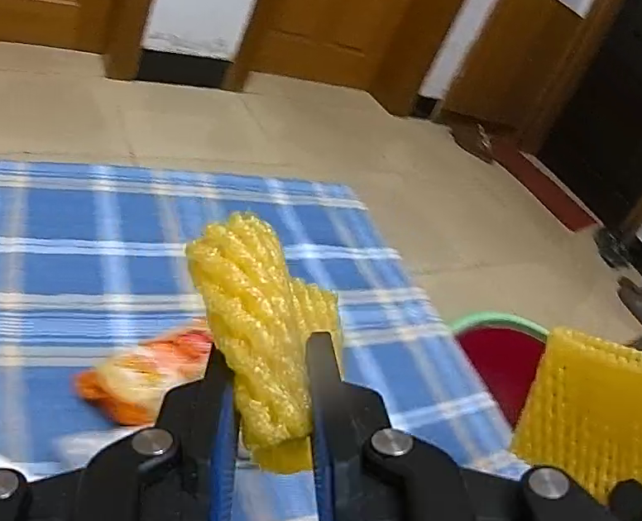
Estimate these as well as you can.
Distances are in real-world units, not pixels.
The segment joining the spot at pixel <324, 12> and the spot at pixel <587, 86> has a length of 165 centimetres.
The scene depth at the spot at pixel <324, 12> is 201 centimetres.
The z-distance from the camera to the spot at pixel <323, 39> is 211 centimetres.
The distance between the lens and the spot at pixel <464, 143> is 241 centimetres.
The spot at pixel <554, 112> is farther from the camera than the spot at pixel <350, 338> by 238 centimetres.
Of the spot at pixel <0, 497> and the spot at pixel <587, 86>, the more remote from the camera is the spot at pixel <587, 86>.
